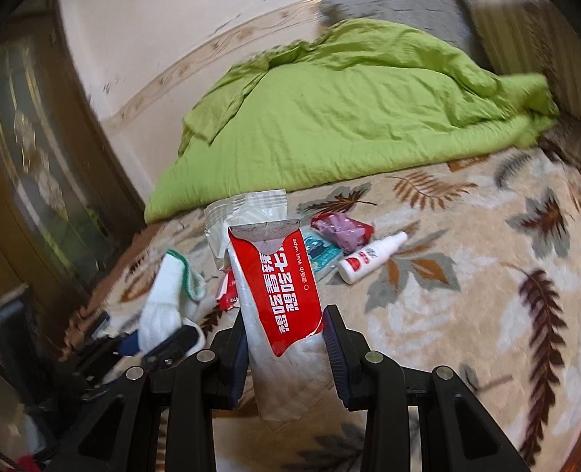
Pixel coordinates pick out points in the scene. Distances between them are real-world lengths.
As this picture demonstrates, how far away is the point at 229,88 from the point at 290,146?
0.322 meters

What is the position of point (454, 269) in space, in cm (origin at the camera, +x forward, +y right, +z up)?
(22.2, 18.4, -3.5)

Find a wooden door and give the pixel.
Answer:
[36,173]

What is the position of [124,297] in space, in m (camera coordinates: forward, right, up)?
(0.422, -0.361, -0.130)

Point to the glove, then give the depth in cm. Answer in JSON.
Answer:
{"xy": [166, 310], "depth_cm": 16.5}

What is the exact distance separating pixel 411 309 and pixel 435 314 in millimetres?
26

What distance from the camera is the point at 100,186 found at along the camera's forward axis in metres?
0.842

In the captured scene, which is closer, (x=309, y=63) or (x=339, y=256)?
(x=339, y=256)

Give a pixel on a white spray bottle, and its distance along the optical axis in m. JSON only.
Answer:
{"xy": [370, 258], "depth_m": 0.262}

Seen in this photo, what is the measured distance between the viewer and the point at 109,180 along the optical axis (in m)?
0.890

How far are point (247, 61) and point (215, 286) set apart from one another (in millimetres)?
662

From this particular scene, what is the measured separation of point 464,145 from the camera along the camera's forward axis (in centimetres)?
39.1

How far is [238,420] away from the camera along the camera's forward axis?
16.5 cm

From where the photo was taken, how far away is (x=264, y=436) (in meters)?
0.148

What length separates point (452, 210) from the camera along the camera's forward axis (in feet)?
0.971

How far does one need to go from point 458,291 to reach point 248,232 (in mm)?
218

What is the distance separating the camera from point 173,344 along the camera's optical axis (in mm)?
149

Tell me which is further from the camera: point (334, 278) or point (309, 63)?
point (309, 63)

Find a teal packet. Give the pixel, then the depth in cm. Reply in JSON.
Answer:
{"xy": [320, 253], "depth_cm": 30.4}

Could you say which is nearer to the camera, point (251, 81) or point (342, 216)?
point (342, 216)

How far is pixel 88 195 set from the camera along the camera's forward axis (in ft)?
2.554
